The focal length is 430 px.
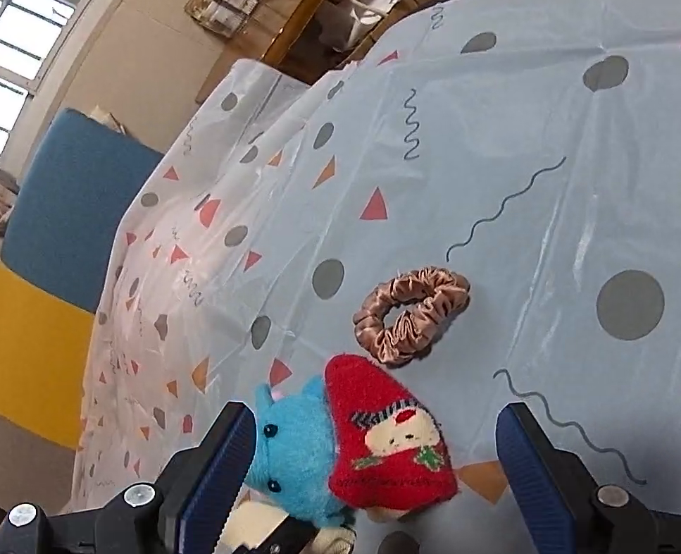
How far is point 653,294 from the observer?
0.472 feet

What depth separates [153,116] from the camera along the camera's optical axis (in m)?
1.076

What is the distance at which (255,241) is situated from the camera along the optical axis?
0.443 metres

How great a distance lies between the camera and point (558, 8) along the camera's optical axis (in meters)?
0.232

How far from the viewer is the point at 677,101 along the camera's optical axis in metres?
0.152

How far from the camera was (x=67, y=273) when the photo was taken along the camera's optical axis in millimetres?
825

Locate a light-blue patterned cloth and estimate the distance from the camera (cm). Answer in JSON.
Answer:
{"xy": [667, 151], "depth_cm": 15.3}

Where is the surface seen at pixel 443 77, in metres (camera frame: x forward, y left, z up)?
(0.301, -0.076, 0.154)

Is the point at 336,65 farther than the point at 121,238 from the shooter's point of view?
Yes

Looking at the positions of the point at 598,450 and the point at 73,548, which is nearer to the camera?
the point at 73,548

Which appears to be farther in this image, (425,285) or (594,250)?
(425,285)

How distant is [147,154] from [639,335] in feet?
3.044

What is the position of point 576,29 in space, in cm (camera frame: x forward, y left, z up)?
(21.6, -14.9, 16.3)

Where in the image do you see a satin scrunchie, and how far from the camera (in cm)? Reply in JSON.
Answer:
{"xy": [410, 317], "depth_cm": 22.5}

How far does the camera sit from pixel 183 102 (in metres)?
1.106

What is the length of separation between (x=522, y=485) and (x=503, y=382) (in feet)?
0.344

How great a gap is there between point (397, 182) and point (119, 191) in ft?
2.465

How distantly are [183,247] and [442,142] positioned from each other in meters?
0.349

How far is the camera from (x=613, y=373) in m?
0.148
